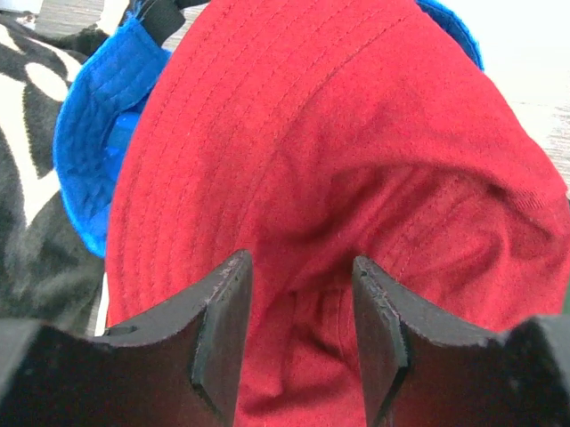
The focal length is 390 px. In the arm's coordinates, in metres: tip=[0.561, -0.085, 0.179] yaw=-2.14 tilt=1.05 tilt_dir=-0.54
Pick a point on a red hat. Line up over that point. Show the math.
Red hat: at (332, 146)
Going straight down, the gripper lands at: (299, 262)
Gap right in the image ≈ 0.013 m
Gap up in the image ≈ 0.039 m
Image right, in the arm's axes = (cos(yaw), sin(yaw)) = (cos(-2.14), sin(-2.14)) = (-0.539, -0.842)
Image up, in the arm's axes = (-sin(yaw), cos(yaw)) = (0.842, -0.539)
Move = gap right · image right + gap up · image up = 0.013 · (-0.539, -0.842) + 0.039 · (0.842, -0.539) = (0.026, -0.032) m
Target = tip + move = (0.561, -0.085) + (0.026, -0.032) = (0.587, -0.117) m
Distance to move = √(0.026² + (-0.032)²) = 0.041 m
Lined up before moving (within 0.02 m)? 0.041 ≥ 0.02, so no
